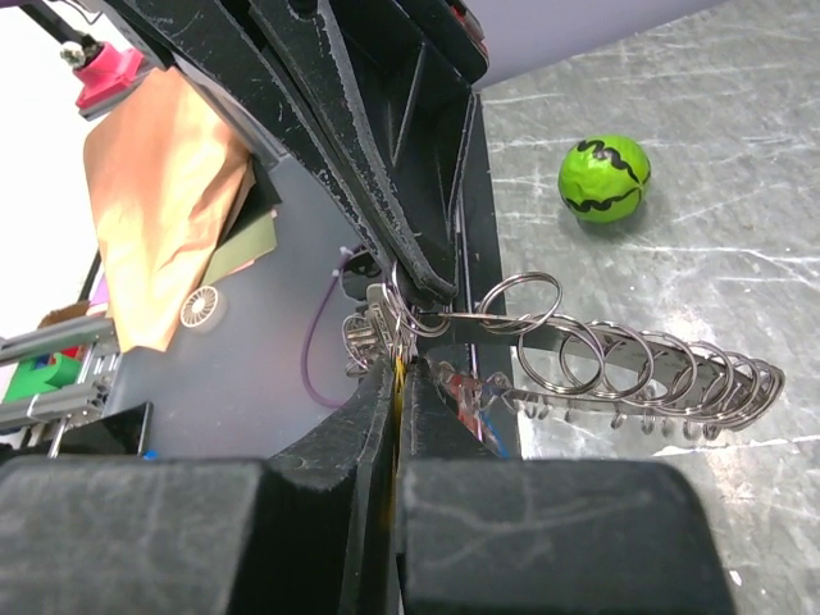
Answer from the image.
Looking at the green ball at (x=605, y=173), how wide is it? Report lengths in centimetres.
About 7.8 centimetres.
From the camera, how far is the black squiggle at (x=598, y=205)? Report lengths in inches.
About 18.0 inches.
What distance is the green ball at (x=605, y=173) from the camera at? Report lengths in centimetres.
About 44.2 centimetres.
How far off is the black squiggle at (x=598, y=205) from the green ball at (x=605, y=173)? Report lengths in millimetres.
About 29 millimetres.
